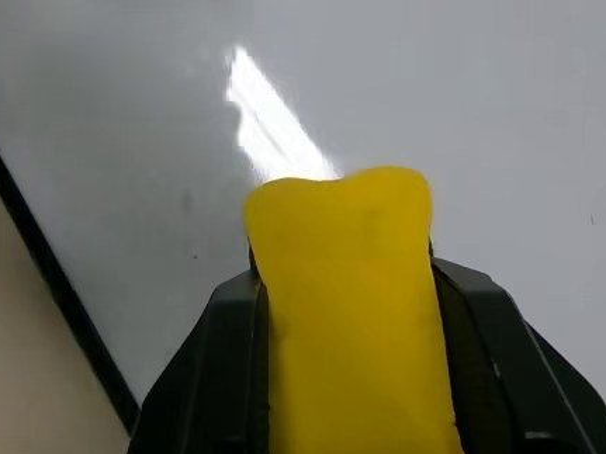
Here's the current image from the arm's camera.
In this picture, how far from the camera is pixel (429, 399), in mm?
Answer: 76 millimetres.
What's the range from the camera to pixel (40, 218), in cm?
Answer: 12.6 centimetres.
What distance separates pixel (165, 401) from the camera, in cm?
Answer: 6.5 centimetres.
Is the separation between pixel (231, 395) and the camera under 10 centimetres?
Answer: Yes.
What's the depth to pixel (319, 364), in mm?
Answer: 79 millimetres.
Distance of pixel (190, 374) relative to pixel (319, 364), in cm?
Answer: 2.0 centimetres.
